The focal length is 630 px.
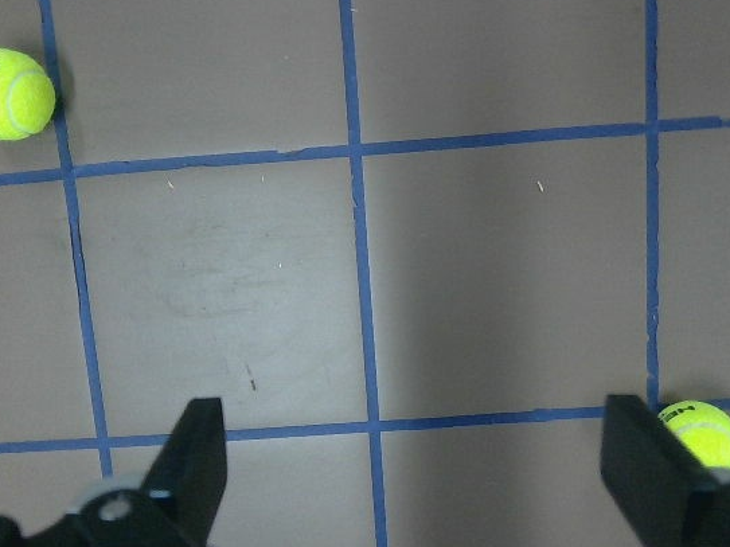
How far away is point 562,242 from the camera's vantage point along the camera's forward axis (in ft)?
1.72

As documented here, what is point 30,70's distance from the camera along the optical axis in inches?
18.49

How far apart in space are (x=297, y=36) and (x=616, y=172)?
0.28m

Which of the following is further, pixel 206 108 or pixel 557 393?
pixel 557 393

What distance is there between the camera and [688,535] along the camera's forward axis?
0.08 m

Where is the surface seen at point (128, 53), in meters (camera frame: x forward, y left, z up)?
(0.505, 0.192, 0.179)

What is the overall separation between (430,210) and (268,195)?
136 mm

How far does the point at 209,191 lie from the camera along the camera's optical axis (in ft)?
1.72

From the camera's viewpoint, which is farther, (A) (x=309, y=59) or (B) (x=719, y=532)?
(A) (x=309, y=59)

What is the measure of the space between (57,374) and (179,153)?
223 mm

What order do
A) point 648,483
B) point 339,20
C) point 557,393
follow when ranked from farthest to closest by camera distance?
point 557,393 > point 339,20 > point 648,483

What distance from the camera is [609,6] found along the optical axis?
1.609 feet

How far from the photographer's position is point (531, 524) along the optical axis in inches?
22.27

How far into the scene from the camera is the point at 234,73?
1.660 ft

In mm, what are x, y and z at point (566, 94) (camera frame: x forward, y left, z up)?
(503, -163, 144)

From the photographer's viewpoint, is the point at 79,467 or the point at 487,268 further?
the point at 79,467

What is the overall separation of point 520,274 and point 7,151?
0.44 m

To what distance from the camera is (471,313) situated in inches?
21.07

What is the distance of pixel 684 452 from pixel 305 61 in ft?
1.48

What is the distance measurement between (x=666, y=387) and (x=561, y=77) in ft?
0.91

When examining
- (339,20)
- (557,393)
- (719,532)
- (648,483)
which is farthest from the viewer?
(557,393)

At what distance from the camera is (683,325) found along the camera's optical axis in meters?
0.53

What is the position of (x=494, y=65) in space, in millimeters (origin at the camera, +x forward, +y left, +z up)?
(500, -104, 168)
